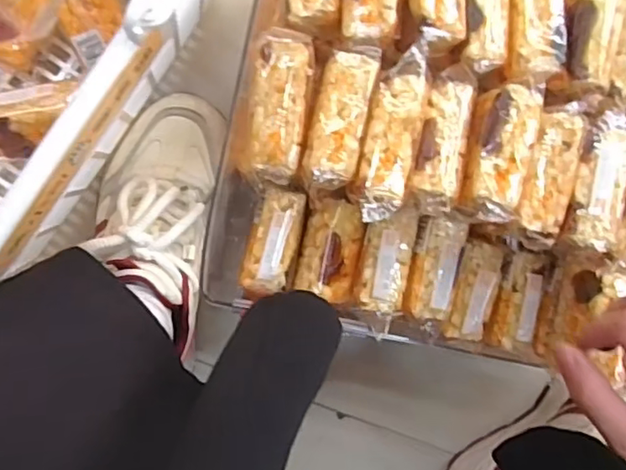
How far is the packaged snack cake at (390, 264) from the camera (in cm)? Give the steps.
Opposite edges: (404, 206), (378, 339)
Real size ≈ 9.8 cm
Size in the image = √((404 - 378)² + (339 - 206)²) = 136 px
Focal length ≈ 590 px
Distance = focal length × real size / size in the image = 590 × 9.8 / 136 = 42.5 cm
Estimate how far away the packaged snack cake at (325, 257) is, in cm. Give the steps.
Opposite edges: (342, 198), (319, 297)
Real size ≈ 7.3 cm
Size in the image = √((342 - 319)² + (297 - 198)²) = 102 px
Distance = focal length × real size / size in the image = 590 × 7.3 / 102 = 42.2 cm
